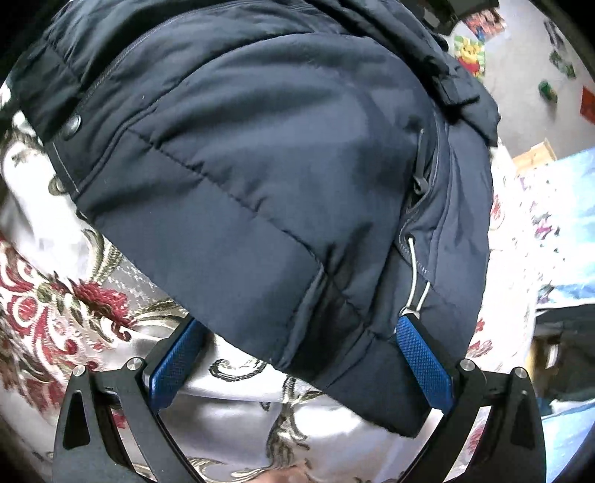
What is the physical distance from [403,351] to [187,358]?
0.343 feet

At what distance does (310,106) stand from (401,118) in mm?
61

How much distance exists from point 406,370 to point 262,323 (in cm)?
8.8

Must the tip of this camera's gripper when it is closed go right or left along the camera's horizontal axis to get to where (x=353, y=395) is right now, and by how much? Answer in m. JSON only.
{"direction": "right", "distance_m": 0.027}

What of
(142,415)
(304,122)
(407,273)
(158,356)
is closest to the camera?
(142,415)

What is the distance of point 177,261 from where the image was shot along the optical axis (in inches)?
3.24

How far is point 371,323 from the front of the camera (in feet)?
0.380

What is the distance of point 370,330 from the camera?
115mm

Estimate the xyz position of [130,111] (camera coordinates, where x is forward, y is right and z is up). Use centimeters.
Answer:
(7.8, -9.1, 7.4)

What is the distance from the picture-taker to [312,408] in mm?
118

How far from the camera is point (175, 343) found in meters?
0.080

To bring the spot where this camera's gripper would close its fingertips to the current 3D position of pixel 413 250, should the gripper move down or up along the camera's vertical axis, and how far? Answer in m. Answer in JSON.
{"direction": "up", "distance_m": 0.038}

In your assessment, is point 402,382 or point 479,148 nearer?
point 402,382

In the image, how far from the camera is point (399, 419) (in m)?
0.103

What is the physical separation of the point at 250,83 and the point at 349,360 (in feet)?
0.479

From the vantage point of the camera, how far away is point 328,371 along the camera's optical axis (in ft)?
0.340

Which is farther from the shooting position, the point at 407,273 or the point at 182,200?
the point at 407,273

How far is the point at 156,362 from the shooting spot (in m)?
0.066

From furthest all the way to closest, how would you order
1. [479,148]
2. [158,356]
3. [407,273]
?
[479,148]
[407,273]
[158,356]

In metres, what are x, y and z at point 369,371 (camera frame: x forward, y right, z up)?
(0.107, 0.037, -0.064)

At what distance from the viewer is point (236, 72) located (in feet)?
0.272

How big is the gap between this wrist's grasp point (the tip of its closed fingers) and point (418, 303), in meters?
0.073

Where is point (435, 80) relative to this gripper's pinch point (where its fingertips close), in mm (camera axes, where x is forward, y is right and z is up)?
(63, 171, 257)

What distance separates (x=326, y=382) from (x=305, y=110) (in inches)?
5.30

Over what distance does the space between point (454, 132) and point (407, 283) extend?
21.5 cm

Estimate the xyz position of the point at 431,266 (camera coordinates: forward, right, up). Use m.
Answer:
(0.138, 0.088, -0.010)
